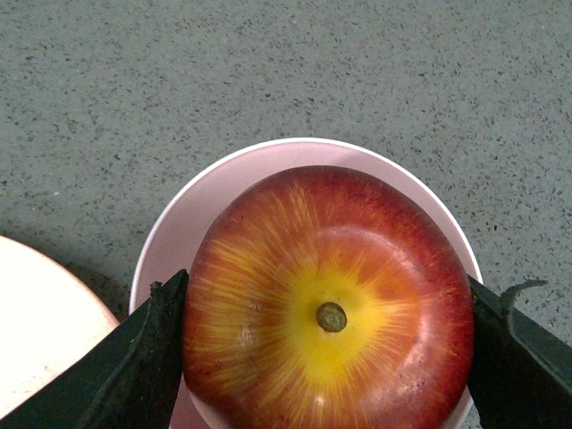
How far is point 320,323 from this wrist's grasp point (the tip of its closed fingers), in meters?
0.03

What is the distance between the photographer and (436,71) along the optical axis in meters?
0.21

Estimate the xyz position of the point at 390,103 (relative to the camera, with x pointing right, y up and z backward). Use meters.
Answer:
(0.059, 0.066, -0.199)

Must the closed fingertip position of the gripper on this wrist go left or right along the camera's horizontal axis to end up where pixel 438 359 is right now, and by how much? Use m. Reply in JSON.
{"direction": "right", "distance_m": 0.021}

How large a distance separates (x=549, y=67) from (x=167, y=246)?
24.5 cm

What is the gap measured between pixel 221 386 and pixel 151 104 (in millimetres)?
162

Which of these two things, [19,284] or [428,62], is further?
[428,62]

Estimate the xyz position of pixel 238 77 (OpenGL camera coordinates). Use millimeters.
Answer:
(-26, 80, -199)

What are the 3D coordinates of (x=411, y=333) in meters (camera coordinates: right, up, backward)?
(0.026, -0.024, -0.073)

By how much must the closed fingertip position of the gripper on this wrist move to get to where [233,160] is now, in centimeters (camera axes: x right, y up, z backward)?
(-2.9, 4.0, -2.6)

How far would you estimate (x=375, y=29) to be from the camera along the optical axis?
21.9 centimetres

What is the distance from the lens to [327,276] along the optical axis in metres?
0.08

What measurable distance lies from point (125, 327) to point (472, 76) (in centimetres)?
22.6

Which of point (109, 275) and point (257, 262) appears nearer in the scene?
point (257, 262)

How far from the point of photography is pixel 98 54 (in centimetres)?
19.9

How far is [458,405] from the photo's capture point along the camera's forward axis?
82mm

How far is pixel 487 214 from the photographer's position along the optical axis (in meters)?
0.18

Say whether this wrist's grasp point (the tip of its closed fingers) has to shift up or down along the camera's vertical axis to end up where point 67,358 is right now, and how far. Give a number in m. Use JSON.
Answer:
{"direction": "down", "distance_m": 0.035}

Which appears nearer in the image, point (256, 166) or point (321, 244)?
point (321, 244)

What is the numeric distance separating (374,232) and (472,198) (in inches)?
5.14

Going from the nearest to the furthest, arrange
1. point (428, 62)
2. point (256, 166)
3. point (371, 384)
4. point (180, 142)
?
point (371, 384)
point (256, 166)
point (180, 142)
point (428, 62)

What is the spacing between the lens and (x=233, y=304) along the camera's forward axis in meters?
0.07

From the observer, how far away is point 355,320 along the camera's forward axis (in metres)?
0.08

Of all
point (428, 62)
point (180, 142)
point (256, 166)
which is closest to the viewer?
point (256, 166)

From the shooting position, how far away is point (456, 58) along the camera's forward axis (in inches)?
8.44

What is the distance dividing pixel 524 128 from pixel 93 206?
0.757ft

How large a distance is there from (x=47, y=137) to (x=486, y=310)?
20.2cm
